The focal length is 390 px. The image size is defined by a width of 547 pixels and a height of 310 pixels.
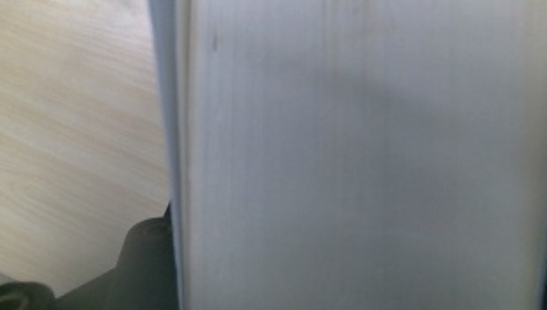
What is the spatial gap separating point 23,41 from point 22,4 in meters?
0.031

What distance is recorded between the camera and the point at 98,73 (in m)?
0.307

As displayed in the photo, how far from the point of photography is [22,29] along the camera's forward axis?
305 millimetres

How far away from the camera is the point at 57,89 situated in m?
0.307

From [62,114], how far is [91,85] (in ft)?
0.110

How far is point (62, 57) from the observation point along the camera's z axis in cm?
30.6

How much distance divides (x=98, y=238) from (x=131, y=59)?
0.492 ft

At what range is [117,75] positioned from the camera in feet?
1.007

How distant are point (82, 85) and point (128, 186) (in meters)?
0.091

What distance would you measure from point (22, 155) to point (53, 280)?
10.8 centimetres

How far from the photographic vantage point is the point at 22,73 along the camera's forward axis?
307mm

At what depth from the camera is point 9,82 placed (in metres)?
0.307

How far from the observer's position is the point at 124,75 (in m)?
0.307

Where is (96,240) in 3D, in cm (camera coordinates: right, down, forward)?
(-14.6, 7.0, 31.2)

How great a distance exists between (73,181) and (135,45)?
12.4 cm

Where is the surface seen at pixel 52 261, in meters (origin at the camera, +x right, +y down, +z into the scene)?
(-0.185, 0.089, 0.313)

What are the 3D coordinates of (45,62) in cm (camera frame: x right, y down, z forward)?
(-18.9, -7.6, 30.6)

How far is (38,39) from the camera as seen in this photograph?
1.002 feet
